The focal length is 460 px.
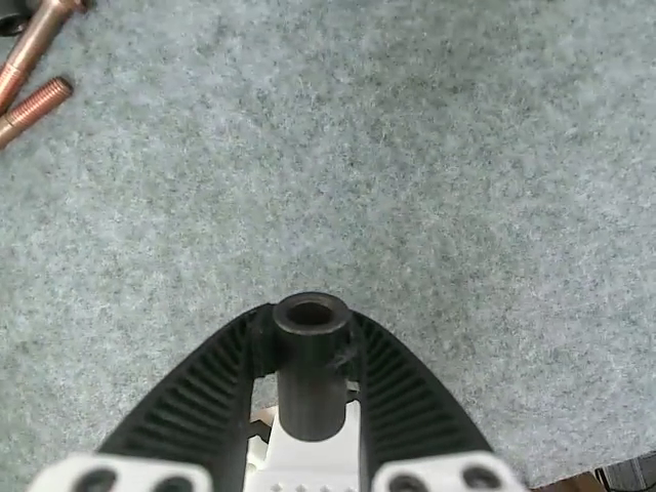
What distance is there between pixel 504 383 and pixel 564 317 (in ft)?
0.15

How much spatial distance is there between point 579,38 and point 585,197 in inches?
2.85

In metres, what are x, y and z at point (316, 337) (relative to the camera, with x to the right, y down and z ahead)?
(-0.005, 0.022, 0.113)

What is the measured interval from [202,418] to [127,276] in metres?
0.16

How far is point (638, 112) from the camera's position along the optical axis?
21.6 centimetres

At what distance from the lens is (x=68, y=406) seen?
245 millimetres

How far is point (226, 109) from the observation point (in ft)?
0.70

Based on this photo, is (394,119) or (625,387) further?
(625,387)

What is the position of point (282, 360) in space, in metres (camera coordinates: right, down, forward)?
(-0.014, 0.029, 0.119)

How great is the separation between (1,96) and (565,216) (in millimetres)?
267

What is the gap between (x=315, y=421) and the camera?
0.424 ft

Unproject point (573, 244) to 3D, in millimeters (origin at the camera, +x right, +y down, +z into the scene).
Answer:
(116, -1, 228)

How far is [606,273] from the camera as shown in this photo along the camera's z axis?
0.758ft

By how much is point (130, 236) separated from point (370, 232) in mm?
117

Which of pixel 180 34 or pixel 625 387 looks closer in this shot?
pixel 180 34

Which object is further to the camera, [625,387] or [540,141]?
[625,387]

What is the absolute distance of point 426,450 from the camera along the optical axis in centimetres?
8.3

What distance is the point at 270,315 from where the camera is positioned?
0.411 feet

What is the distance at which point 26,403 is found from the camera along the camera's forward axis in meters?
0.24

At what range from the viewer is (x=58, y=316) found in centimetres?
23.5

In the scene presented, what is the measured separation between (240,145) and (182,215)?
4.5 cm
